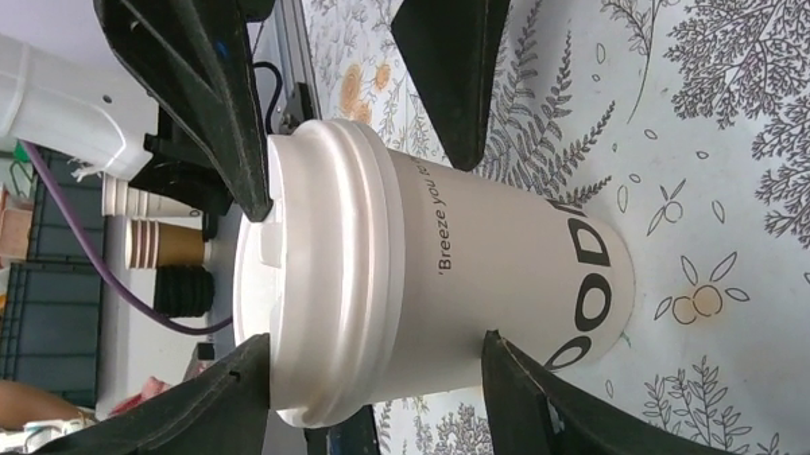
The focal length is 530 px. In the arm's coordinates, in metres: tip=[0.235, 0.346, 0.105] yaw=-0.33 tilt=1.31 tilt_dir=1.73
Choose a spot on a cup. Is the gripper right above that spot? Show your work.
Cup: at (378, 273)
Going straight down, the gripper lands at: (581, 350)
Error right in the image ~ 0.025 m (as if seen from straight overhead; perspective puts the point's pixel left of the landing spot)
Error up in the image ~ 0.017 m
Image right, in the arm's axes = (cos(yaw), sin(yaw)) = (cos(-0.33), sin(-0.33)) = (0.946, -0.324)
Image up, in the arm's axes = (-sin(yaw), cos(yaw)) = (0.324, 0.946)
Move = error right * image right + error up * image up = 0.025 * (0.946, -0.324) + 0.017 * (0.324, 0.946) = (0.029, 0.008) m
Target = tip + move = (0.235, 0.346) + (0.029, 0.008) = (0.264, 0.354) m
Distance to move = sqrt(0.029**2 + 0.008**2) = 0.030 m
Lined up (within 0.02 m)? 0.030 >= 0.02, so no
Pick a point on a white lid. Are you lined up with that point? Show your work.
White lid: at (318, 284)
Going straight down, the gripper lands at: (581, 350)
Error right in the image ~ 0.019 m (as if seen from straight overhead; perspective puts the point's pixel left of the landing spot)
Error up in the image ~ 0.014 m
Image right, in the arm's axes = (cos(yaw), sin(yaw)) = (cos(-0.33), sin(-0.33)) = (0.946, -0.324)
Image up, in the arm's axes = (-sin(yaw), cos(yaw)) = (0.324, 0.946)
Move = error right * image right + error up * image up = 0.019 * (0.946, -0.324) + 0.014 * (0.324, 0.946) = (0.023, 0.007) m
Target = tip + move = (0.235, 0.346) + (0.023, 0.007) = (0.258, 0.353) m
Distance to move = sqrt(0.023**2 + 0.007**2) = 0.024 m
Lined up (within 0.02 m)? 0.024 >= 0.02, so no
